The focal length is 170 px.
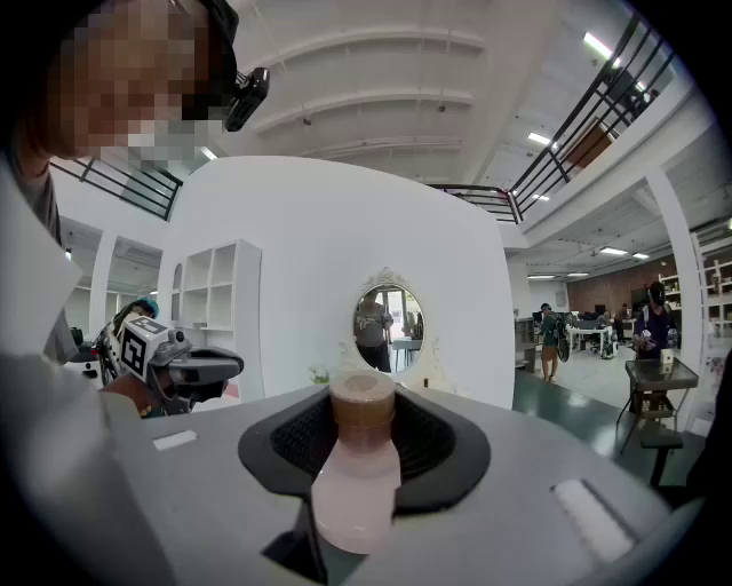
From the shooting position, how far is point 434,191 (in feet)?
3.694

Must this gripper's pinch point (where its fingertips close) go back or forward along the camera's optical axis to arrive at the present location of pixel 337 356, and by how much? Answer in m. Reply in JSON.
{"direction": "forward", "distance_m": 0.976}

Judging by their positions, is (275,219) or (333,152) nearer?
(275,219)

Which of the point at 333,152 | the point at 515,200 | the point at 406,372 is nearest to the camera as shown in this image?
the point at 406,372

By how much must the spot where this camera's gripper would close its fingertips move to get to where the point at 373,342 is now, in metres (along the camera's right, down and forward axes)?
(0.061, 0.247, 0.976)

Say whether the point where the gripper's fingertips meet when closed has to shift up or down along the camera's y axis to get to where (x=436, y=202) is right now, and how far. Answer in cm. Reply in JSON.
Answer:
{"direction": "up", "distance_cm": 73.9}

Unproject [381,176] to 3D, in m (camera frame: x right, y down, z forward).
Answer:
(0.124, -0.900, 1.151)

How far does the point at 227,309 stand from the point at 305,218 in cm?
92.2

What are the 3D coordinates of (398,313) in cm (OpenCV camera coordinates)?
(21.4, 10.9, 108.4)

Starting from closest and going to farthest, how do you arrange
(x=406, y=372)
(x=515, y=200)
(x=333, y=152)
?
(x=406, y=372), (x=515, y=200), (x=333, y=152)

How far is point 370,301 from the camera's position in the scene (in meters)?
1.095

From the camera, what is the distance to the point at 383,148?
3.465 metres

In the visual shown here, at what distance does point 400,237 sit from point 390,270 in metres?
0.244

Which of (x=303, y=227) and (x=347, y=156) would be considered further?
(x=347, y=156)

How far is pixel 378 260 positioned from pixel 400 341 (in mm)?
542

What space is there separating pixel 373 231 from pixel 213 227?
4.888 feet

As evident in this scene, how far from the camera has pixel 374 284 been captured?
106.7cm

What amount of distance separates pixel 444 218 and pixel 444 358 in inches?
38.07

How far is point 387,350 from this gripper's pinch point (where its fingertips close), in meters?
1.024

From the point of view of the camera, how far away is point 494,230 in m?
1.093

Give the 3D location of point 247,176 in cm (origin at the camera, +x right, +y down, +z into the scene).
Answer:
(-111.2, -113.1, 125.9)

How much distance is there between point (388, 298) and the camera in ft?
3.577

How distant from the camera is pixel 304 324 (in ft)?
3.661

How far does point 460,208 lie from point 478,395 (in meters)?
1.362

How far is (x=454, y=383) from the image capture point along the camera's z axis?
101.0cm

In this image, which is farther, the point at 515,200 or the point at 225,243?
the point at 515,200

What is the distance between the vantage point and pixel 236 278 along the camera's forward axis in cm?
102.6
